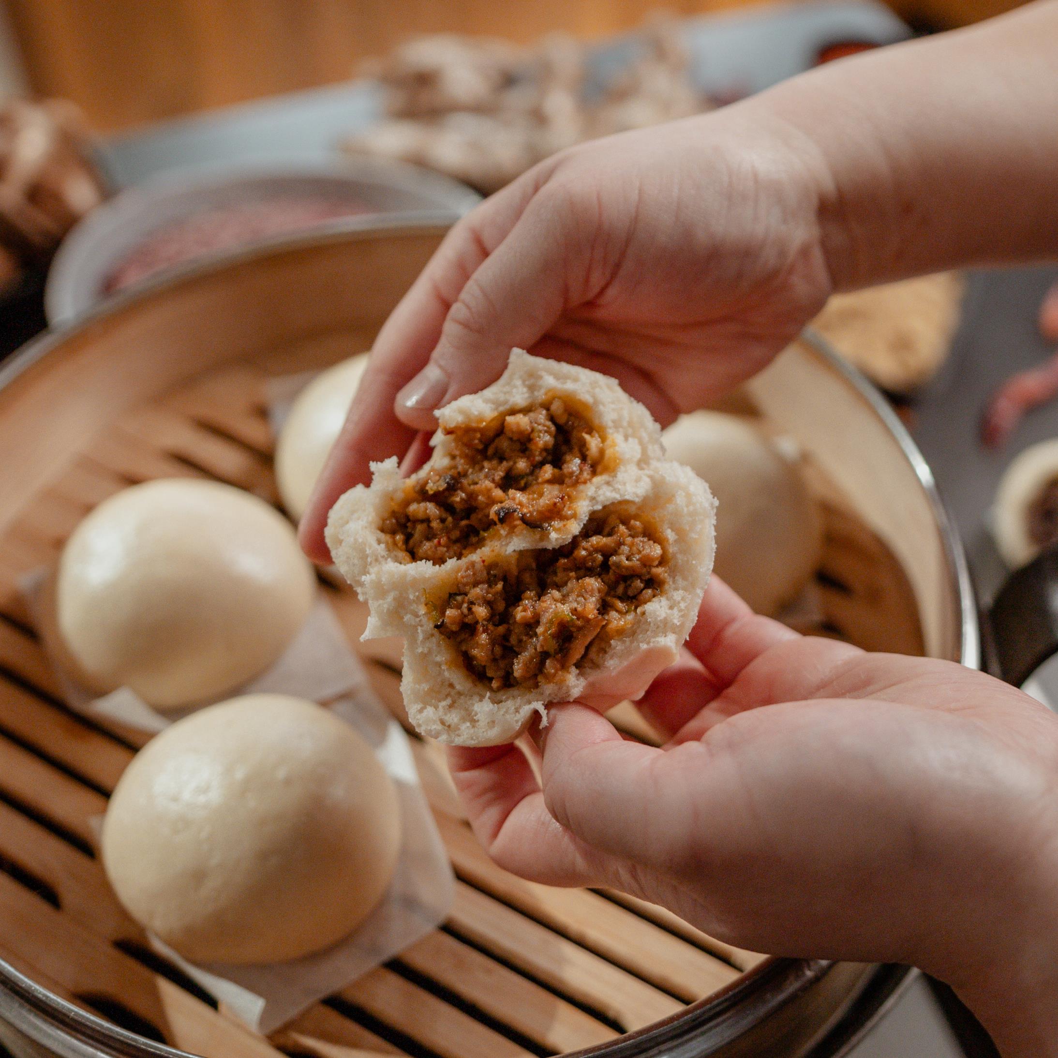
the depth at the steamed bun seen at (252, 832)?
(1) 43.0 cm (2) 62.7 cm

1

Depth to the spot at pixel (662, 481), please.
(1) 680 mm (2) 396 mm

2

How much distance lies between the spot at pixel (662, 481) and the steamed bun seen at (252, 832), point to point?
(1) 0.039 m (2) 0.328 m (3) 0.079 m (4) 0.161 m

4

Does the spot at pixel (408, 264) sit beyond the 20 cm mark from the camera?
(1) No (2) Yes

2

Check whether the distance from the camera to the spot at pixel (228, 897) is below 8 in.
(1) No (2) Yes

1

